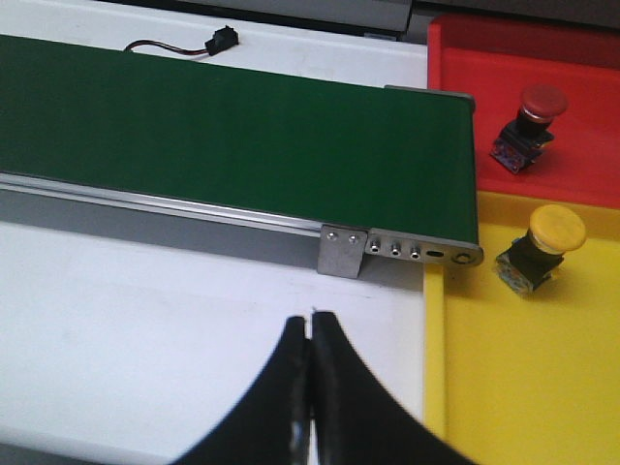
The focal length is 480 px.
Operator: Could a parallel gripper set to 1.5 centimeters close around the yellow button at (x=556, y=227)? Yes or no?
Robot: No.
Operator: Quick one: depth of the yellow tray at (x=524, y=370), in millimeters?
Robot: 348 millimeters.
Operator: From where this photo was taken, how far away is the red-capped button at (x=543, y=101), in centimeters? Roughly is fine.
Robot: 40 centimeters.
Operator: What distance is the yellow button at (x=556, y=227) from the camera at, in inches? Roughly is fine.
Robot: 13 inches.
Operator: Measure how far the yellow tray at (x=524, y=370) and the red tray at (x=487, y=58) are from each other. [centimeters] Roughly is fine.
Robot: 36 centimeters.
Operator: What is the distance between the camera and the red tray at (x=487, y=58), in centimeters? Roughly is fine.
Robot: 55 centimeters.
